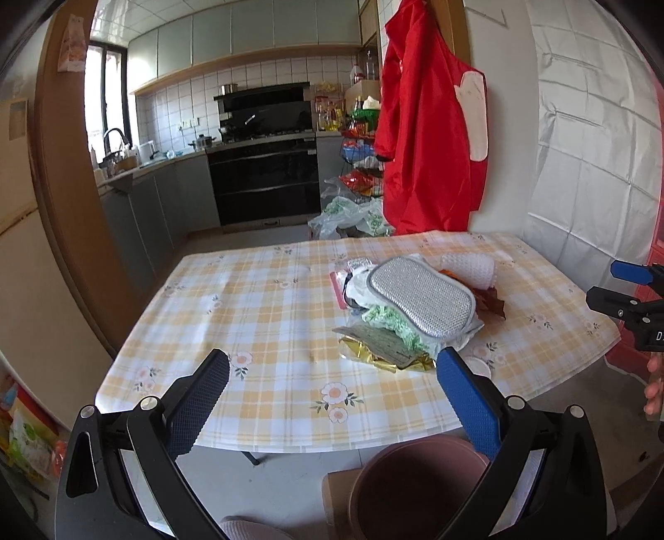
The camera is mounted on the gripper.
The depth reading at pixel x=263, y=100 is 1.91 m.
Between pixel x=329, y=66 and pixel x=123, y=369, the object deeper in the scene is pixel x=329, y=66.
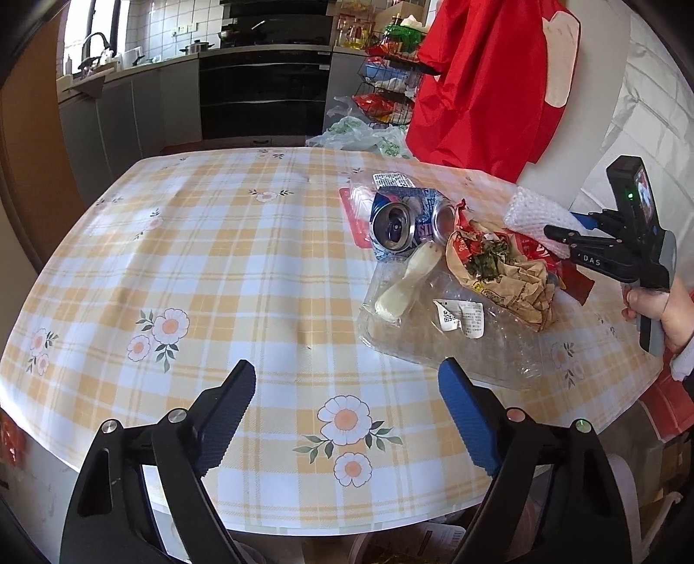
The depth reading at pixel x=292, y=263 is 0.27 m.
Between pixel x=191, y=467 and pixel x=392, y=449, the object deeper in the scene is pixel x=392, y=449.
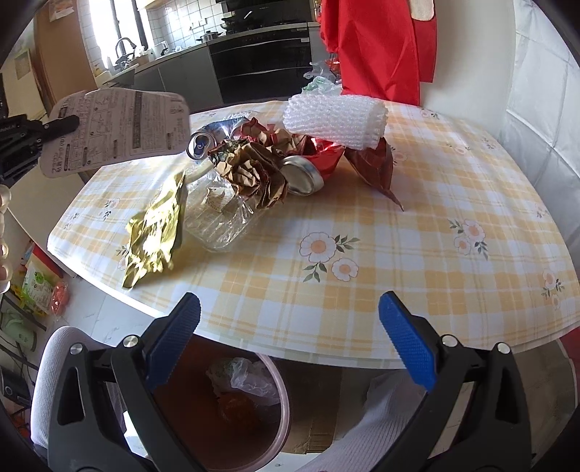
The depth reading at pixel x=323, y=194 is 0.29 m.
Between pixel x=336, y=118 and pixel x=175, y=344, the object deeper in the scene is pixel x=336, y=118.
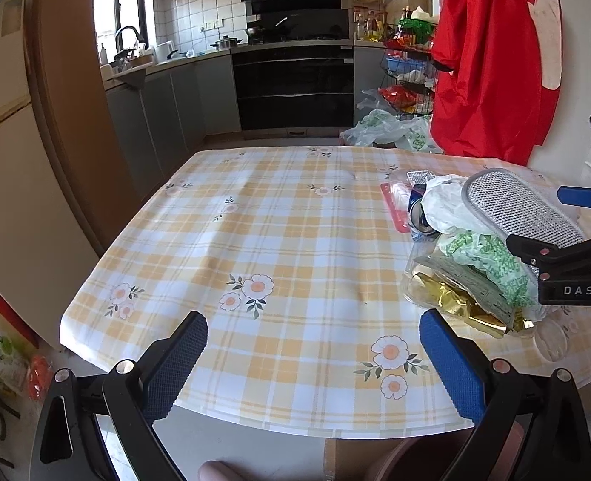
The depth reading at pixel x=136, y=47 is 1.45 m.
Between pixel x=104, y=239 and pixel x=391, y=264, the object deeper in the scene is pixel x=104, y=239.
